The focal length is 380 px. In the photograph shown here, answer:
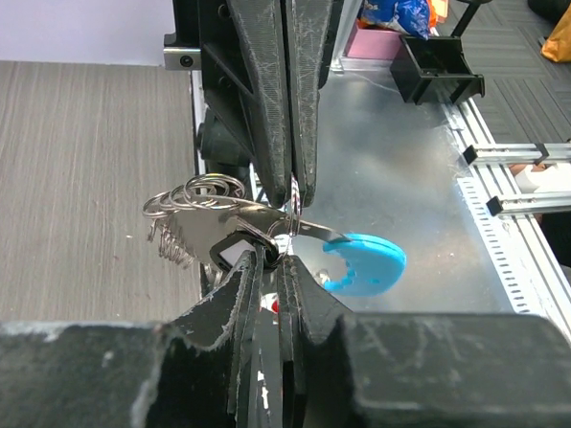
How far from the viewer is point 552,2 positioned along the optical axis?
8.670 ft

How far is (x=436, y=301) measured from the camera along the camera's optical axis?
1.860ft

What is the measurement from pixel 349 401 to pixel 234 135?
130mm

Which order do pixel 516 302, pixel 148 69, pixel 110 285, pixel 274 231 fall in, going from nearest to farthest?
1. pixel 274 231
2. pixel 110 285
3. pixel 516 302
4. pixel 148 69

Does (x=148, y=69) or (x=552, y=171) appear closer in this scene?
(x=148, y=69)

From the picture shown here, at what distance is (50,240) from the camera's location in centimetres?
50.4

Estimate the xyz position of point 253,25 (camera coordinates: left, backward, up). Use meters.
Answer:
(0.010, -0.119, 0.060)

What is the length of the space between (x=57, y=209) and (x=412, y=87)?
65.8 cm

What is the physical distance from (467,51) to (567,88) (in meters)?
0.683

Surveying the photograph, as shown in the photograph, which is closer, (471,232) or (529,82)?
(471,232)

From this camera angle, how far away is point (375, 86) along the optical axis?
77.8cm

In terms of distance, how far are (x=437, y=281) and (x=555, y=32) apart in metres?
2.821

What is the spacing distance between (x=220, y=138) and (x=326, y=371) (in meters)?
0.458

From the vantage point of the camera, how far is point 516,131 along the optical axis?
207.8cm

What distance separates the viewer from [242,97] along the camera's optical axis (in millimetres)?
142

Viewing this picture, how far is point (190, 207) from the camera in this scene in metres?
0.140

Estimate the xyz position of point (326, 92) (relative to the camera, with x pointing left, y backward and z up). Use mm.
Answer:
(-80, -745, 241)

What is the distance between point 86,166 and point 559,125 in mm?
2517

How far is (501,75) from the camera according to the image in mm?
2330

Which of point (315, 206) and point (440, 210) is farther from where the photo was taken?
point (440, 210)

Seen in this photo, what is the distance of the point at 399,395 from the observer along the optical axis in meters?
0.031

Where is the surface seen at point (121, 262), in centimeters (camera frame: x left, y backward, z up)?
(22.4, -50.8, -6.7)

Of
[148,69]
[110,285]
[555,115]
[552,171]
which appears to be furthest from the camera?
[555,115]
